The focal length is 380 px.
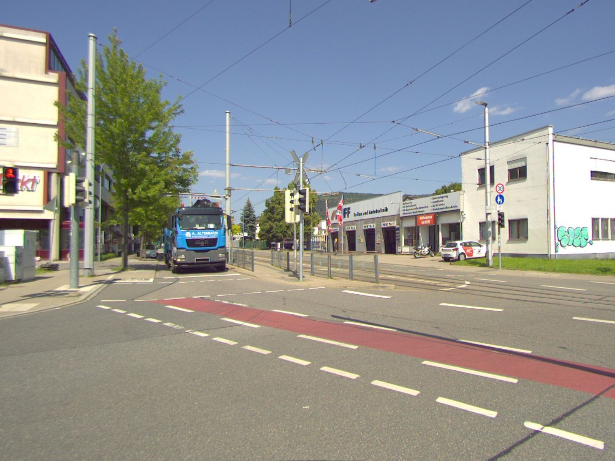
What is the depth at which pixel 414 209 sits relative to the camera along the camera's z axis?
38081mm

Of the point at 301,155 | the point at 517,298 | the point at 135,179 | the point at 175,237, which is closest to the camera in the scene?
the point at 517,298

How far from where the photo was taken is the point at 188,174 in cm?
2018

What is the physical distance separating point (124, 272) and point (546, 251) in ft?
83.1

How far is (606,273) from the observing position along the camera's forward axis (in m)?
16.4

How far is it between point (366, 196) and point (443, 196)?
14373 mm

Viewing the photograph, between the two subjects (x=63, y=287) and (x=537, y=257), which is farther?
(x=537, y=257)

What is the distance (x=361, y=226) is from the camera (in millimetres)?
49027

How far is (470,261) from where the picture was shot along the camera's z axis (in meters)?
23.8

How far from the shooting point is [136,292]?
1049 centimetres

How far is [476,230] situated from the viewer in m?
30.9

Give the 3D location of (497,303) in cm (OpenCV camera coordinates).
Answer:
(435, 161, 851)

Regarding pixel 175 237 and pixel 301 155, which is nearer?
pixel 301 155

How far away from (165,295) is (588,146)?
30.6 meters

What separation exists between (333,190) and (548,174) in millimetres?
14777

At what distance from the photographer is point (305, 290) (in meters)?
10.4

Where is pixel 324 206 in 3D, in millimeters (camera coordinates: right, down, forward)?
(2199, -2958, 48071)

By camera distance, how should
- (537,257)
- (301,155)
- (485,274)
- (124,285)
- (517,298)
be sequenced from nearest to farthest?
(517,298) → (124,285) → (301,155) → (485,274) → (537,257)

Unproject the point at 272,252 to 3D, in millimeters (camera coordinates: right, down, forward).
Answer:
(-1921, 1177, 21141)

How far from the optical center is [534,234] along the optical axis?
25.9 m

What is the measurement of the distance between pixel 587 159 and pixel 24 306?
3303 centimetres

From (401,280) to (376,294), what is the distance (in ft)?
13.5

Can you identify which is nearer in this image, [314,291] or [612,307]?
[612,307]
